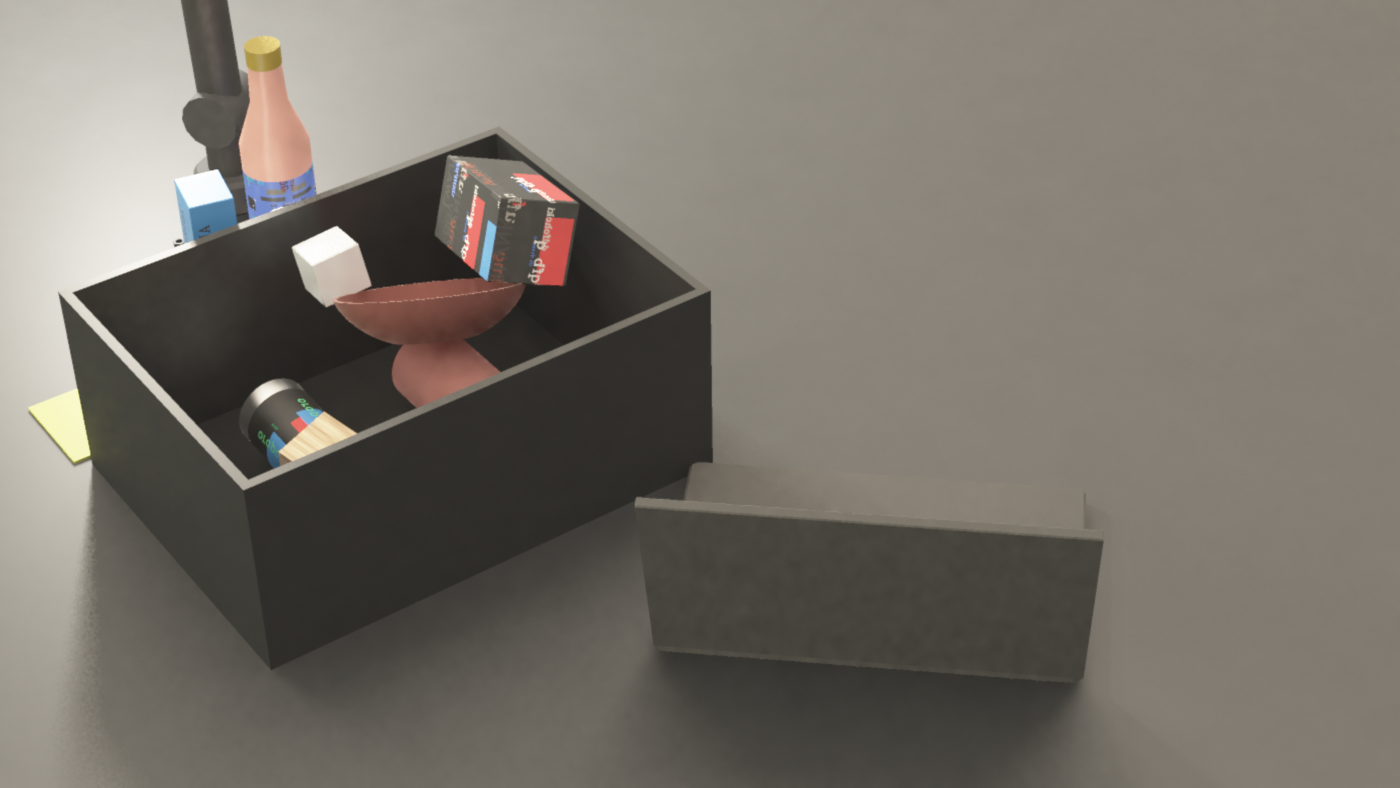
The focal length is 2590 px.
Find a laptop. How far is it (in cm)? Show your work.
Position in the image: (872, 571)
Endpoints: (641, 552), (1096, 587)
Apparent span = √((1096 - 641)² + (587 - 552)²) = 456 px
Physical span ≈ 31.1 cm
Distance = focal length × physical span / apparent span = 2590 × 31.1 / 456 = 176.6 cm
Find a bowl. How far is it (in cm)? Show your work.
Position in the image: (430, 312)
Endpoints: (348, 320), (515, 303)
Apparent span = √((515 - 348)² + (320 - 303)²) = 168 px
Physical span ≈ 12.9 cm
Distance = focal length × physical span / apparent span = 2590 × 12.9 / 168 = 198.9 cm
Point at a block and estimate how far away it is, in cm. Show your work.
Position in the image: (331, 266)
Endpoints: (317, 235), (344, 294)
Apparent span = √((344 - 317)² + (294 - 235)²) = 65 px
Physical span ≈ 5.2 cm
Distance = focal length × physical span / apparent span = 2590 × 5.2 / 65 = 207.2 cm
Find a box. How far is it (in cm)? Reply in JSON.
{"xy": [506, 221], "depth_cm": 198.6}
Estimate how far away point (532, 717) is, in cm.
185.2
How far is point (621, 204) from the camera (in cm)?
238.5
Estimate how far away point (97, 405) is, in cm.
201.3
